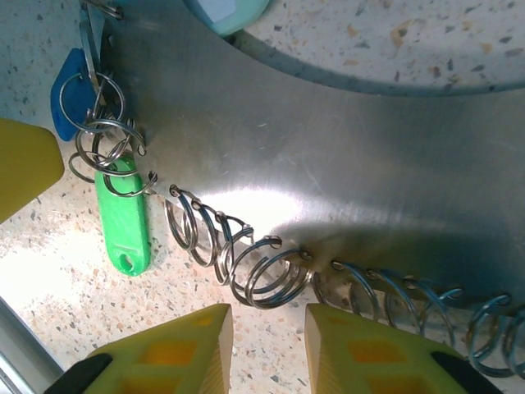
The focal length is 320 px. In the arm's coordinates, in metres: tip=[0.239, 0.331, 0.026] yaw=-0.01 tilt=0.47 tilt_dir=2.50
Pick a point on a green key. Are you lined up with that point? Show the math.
Green key: pixel (123, 215)
Where the gripper would land: (283, 298)
Gap right in the image ~ -0.065 m
Gap up in the image ~ 0.022 m
Image right, in the arm's axes = (cos(yaw), sin(yaw)) = (cos(-0.01), sin(-0.01)) = (1.000, -0.010)
Image up, in the arm's axes = (-sin(yaw), cos(yaw)) = (0.010, 1.000)
Move = gap right * image right + gap up * image up = -0.065 * (1.000, -0.010) + 0.022 * (0.010, 1.000) = (-0.065, 0.023) m
New position = tip + move = (0.239, 0.331) + (-0.065, 0.023) = (0.174, 0.354) m
Distance to move = sqrt((-0.065)**2 + 0.023**2) = 0.069 m
Lined up (within 0.02 m)? 0.069 >= 0.02, so no
